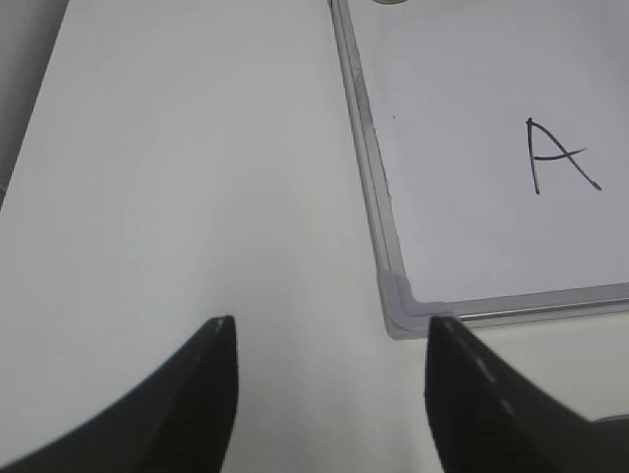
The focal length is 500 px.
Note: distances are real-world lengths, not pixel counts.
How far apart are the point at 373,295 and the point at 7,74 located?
0.46 m

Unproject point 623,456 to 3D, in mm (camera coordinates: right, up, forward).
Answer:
(40, -29, 66)

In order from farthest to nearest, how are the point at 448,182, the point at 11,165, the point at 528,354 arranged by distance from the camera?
the point at 11,165 → the point at 448,182 → the point at 528,354

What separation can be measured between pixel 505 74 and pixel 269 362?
1.160ft

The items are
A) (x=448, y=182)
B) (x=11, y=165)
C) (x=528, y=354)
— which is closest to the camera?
(x=528, y=354)

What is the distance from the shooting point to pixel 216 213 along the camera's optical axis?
42.9cm

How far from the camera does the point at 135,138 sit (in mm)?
485

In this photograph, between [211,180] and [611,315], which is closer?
[611,315]

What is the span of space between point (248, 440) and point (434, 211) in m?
0.22

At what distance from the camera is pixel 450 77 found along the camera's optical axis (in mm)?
488

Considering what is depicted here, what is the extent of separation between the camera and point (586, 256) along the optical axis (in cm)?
37.5

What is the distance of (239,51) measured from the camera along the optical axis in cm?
54.3

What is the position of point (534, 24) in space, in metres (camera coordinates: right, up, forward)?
(0.230, 0.221, 0.518)

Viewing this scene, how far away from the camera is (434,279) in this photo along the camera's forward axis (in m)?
0.38

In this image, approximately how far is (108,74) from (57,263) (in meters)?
0.23

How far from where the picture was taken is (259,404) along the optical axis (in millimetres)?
341

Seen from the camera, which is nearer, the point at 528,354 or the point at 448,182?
the point at 528,354

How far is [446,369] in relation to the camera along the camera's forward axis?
102 mm

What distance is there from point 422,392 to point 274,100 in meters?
0.31

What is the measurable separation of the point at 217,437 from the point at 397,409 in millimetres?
251

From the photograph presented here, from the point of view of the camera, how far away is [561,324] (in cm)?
35.3

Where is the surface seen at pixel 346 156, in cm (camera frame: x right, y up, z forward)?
(2.9, 7.3, 45.0)

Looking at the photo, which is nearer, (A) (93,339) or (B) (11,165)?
(A) (93,339)
